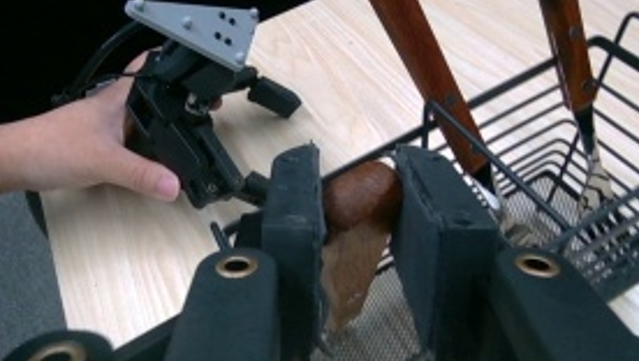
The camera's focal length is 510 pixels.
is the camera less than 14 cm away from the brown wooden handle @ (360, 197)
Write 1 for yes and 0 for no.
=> 1
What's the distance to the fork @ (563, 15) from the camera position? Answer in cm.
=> That's 21.2 cm.
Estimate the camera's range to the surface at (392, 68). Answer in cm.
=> 44.0 cm, roughly.
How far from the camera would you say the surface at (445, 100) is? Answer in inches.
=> Maybe 8.0 in.
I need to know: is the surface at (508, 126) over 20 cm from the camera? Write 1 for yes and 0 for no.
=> 1
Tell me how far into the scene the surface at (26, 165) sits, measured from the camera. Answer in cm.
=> Around 31.6 cm.
